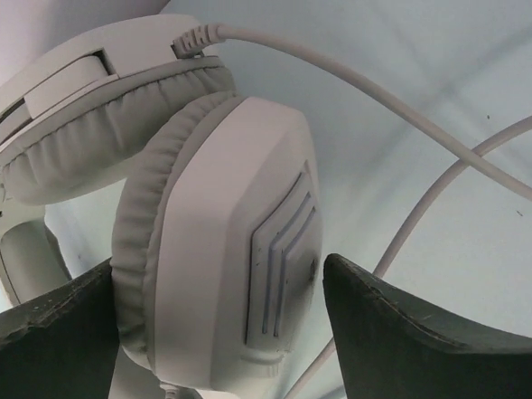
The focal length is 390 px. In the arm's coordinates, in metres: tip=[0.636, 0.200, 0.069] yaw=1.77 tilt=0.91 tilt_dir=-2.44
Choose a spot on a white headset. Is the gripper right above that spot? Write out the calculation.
White headset: at (114, 110)
Going straight down, the gripper lands at: (226, 264)
Gap right in the picture ≈ -0.019 m
Gap up in the picture ≈ 0.054 m
Picture right, in the arm's axes = (cos(yaw), sin(yaw)) = (cos(1.77), sin(1.77)) = (-0.198, 0.980)
Picture up, in the arm's axes = (-sin(yaw), cos(yaw)) = (-0.980, -0.198)
Move = gap right × picture right + gap up × picture up = -0.019 × (-0.198, 0.980) + 0.054 × (-0.980, -0.198) = (-0.049, -0.029) m
Target = tip + move = (0.636, 0.200) + (-0.049, -0.029) = (0.587, 0.171) m
Length of the move = √((-0.049)² + (-0.029)²) = 0.057 m
Lined up (within 0.02 m)? 0.057 ≥ 0.02, so no
